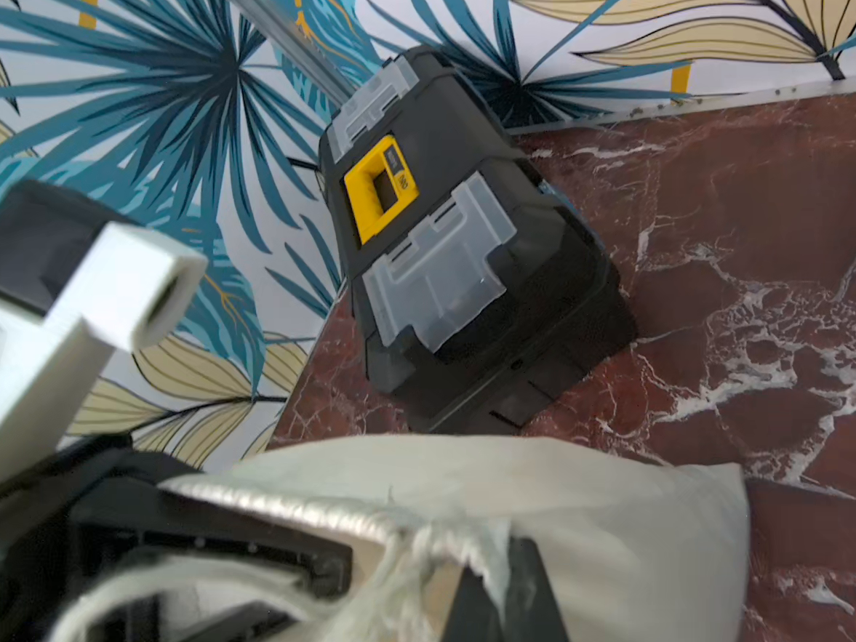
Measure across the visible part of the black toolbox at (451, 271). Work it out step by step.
Actual size ≈ 39.7 cm
Edge pixels: (330, 125), (556, 397)
Size in pixels = √((556 − 330)² + (397 − 125)²) = 354 px
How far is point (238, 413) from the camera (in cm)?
72.9
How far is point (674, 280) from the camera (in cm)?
47.0
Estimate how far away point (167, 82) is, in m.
0.630
